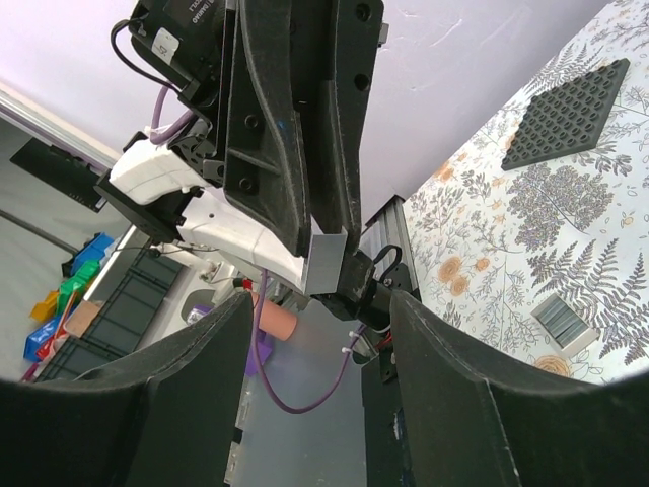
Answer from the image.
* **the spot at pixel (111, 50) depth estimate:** 669 mm
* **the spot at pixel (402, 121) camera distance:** 722 mm
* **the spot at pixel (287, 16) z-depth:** 163 mm
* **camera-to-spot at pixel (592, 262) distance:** 364 mm
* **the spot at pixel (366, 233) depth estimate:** 846 mm
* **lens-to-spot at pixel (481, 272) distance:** 483 mm
